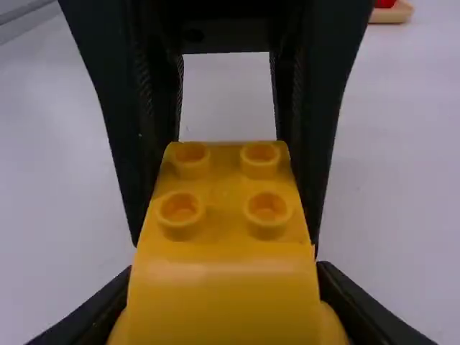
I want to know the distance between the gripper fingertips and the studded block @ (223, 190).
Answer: 4.3 cm
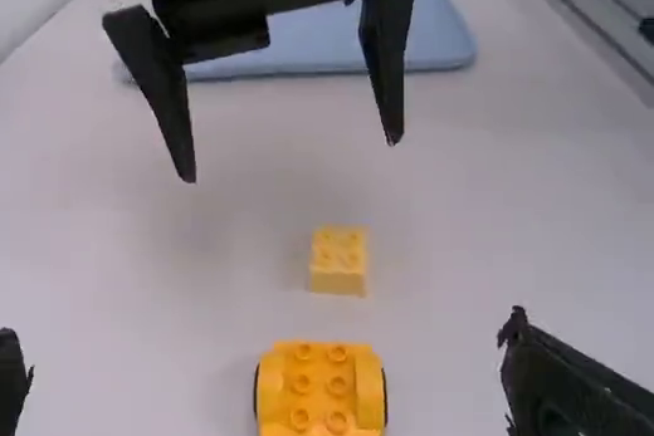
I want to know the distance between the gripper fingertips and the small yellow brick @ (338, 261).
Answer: 19.6 cm
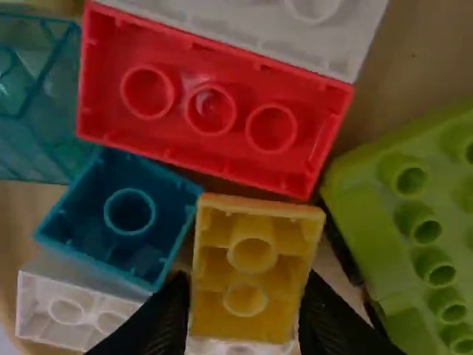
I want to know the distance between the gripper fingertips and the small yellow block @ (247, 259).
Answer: 1.7 cm
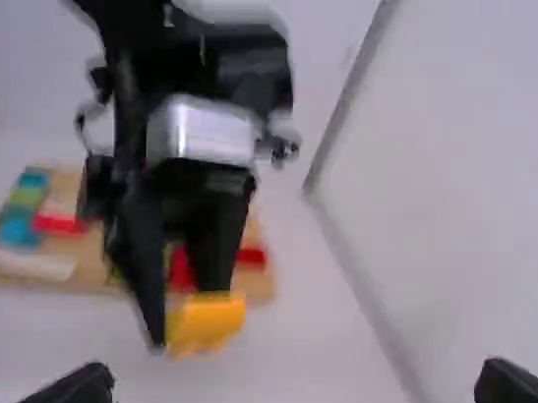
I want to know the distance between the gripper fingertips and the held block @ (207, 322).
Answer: 9.3 cm
